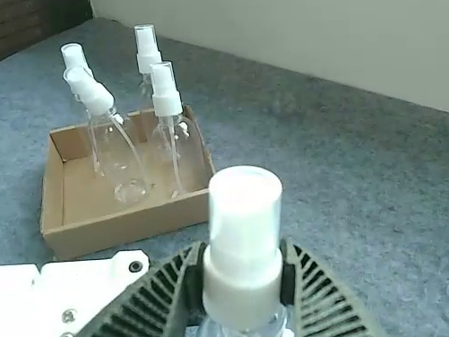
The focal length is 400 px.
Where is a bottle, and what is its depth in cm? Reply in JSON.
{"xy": [246, 336], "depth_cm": 12.9}
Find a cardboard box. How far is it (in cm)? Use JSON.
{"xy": [84, 221], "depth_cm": 34.1}
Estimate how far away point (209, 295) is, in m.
0.120
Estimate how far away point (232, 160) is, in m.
0.441
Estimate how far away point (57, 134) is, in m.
0.437
